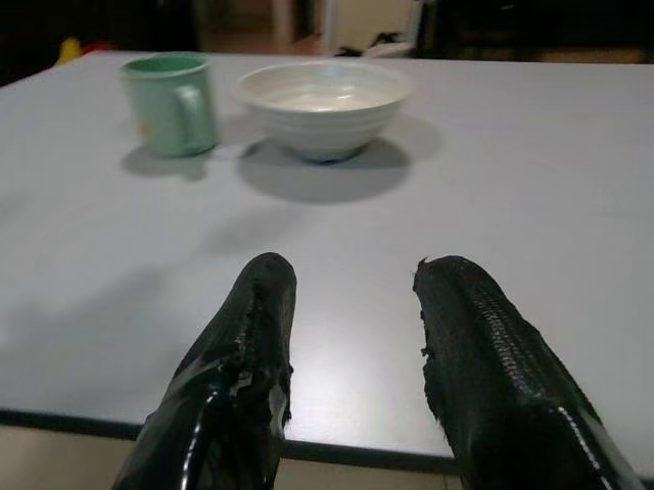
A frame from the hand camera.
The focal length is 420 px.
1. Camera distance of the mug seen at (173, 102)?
The camera is 36.7 cm from the mug seen at (173, 102).
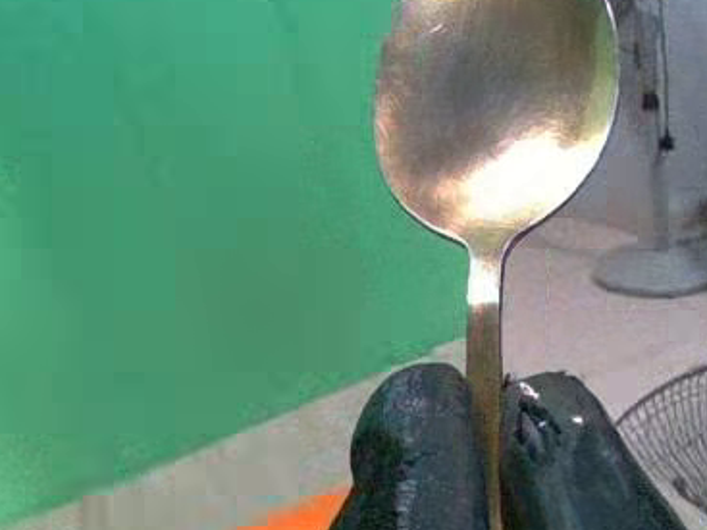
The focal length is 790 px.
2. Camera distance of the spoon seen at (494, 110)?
The camera is 12.0 cm from the spoon seen at (494, 110).
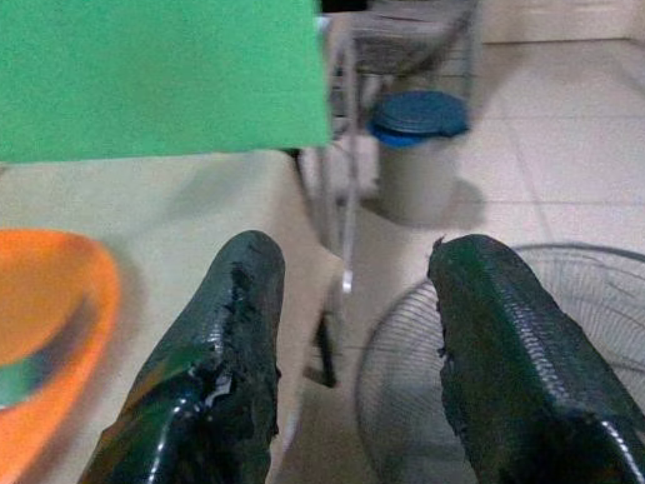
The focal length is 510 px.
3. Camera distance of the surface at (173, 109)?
The camera is 35.0 cm from the surface at (173, 109).
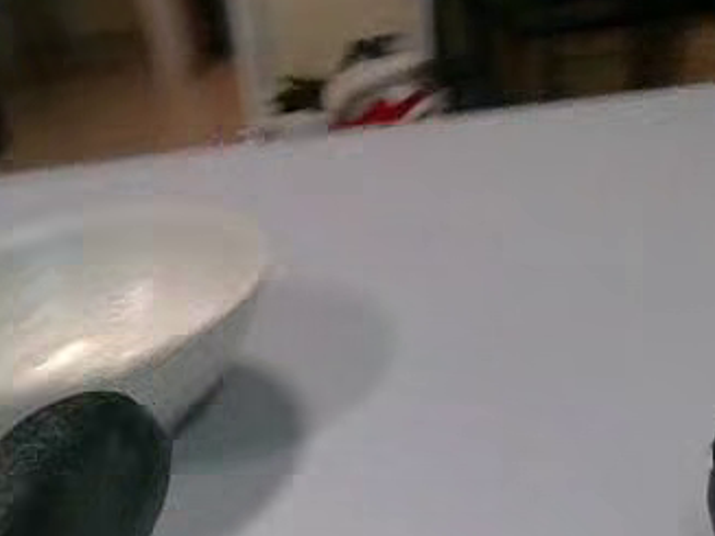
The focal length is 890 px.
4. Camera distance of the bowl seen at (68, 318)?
The camera is 39.7 cm from the bowl seen at (68, 318).
